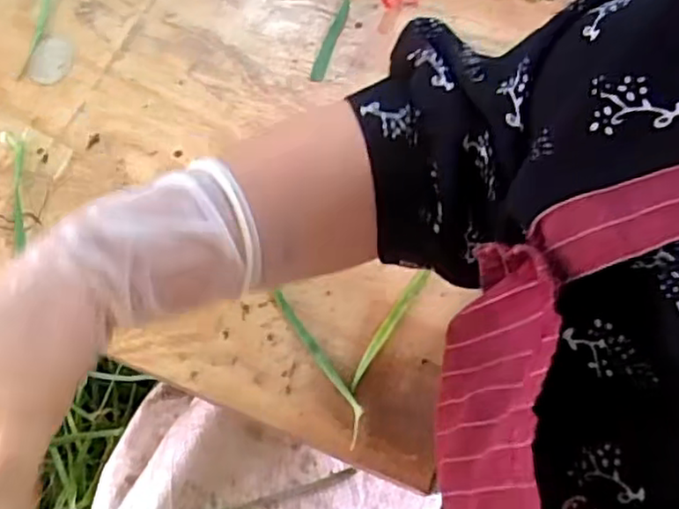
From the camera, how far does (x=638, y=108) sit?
228mm

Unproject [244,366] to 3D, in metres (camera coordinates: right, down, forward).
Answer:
(-0.059, 0.067, 0.399)

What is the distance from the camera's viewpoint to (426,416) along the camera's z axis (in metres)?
0.40

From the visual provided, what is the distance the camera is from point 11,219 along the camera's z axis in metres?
0.42

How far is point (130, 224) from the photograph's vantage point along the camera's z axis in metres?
0.24

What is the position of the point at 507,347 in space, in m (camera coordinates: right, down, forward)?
(0.059, 0.034, 0.262)

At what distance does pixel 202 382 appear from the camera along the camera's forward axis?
39.0 cm

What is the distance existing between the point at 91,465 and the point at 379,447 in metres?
0.32

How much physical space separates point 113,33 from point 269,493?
361 mm

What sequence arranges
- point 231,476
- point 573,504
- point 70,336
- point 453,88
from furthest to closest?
point 231,476 → point 453,88 → point 573,504 → point 70,336

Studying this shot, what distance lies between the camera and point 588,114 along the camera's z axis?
235 millimetres

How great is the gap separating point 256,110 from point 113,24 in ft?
0.47

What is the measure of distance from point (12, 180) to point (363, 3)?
313mm

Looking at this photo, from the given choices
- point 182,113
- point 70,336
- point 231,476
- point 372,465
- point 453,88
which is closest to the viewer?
point 70,336

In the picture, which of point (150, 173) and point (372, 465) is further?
point (150, 173)

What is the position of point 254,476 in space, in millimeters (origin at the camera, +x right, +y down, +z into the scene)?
(-57, 141, 429)

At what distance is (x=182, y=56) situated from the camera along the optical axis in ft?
1.63

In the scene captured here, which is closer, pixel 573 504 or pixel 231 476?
pixel 573 504

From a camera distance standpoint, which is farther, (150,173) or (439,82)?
(150,173)

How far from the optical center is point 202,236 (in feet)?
0.84

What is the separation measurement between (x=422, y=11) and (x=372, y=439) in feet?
1.16

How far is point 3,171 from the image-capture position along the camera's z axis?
0.43m

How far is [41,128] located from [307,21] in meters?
0.23
